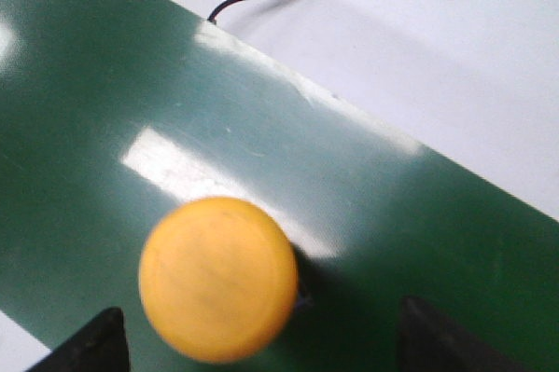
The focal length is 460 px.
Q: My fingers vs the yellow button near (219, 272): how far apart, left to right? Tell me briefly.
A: Laterally, the yellow button near (219, 272) lies away from the gripper tips by 1.2 cm left.
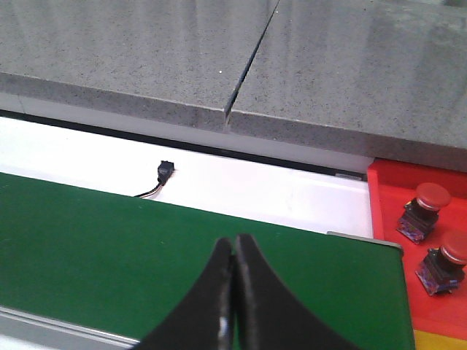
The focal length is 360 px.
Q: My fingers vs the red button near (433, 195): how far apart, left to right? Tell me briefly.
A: Laterally, the red button near (433, 195) lies away from the gripper tips by 23.1 cm right.
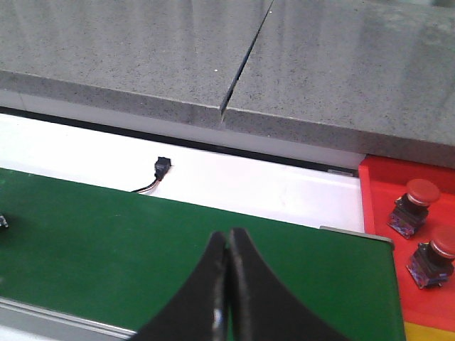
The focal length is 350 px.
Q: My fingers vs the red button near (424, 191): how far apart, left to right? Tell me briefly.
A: Laterally, the red button near (424, 191) lies away from the gripper tips by 23.2 cm right.
